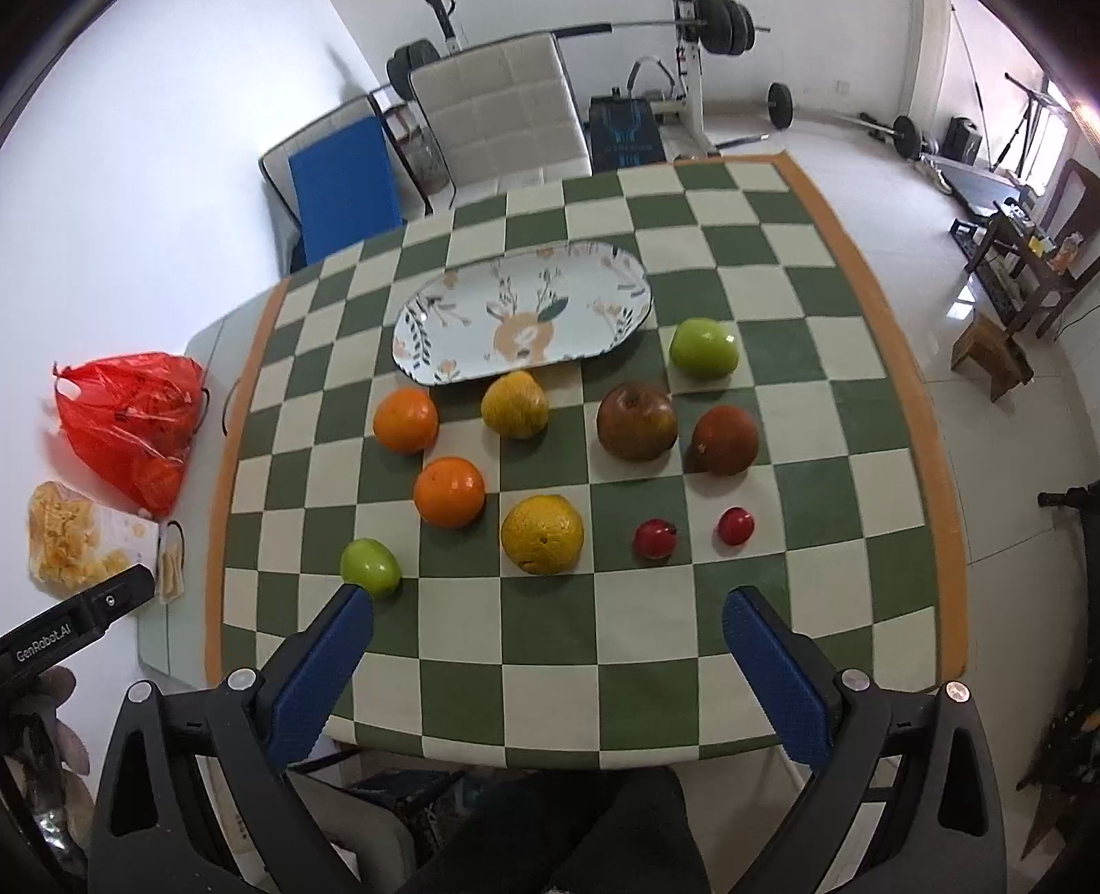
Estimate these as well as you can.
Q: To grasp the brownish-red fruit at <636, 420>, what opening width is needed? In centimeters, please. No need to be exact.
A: Probably around 6 cm.
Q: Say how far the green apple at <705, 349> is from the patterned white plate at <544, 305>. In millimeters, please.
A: They're about 175 mm apart.
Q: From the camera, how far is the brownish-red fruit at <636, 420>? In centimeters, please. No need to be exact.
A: About 31 cm.
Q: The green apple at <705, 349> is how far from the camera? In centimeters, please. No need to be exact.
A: 32 cm.
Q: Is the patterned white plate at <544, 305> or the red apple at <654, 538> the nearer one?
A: It's the red apple.
